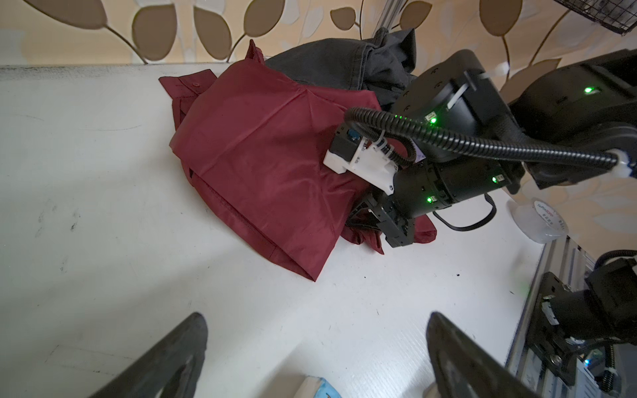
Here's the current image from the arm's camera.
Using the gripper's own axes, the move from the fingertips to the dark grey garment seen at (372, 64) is ten centimetres right, eleven centimetres up and thirty-seven centimetres forward.
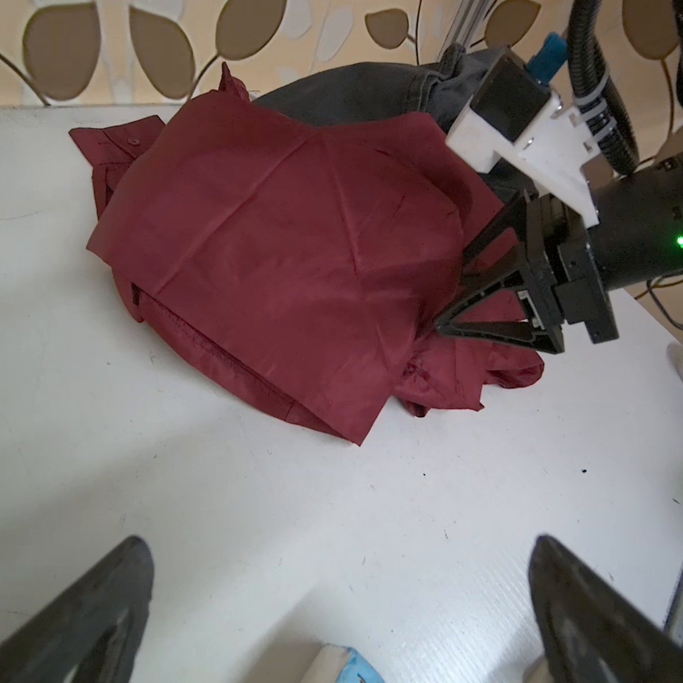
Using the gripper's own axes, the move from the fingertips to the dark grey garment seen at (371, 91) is four centimetres right, thirteen centimetres up and forty centimetres forward.
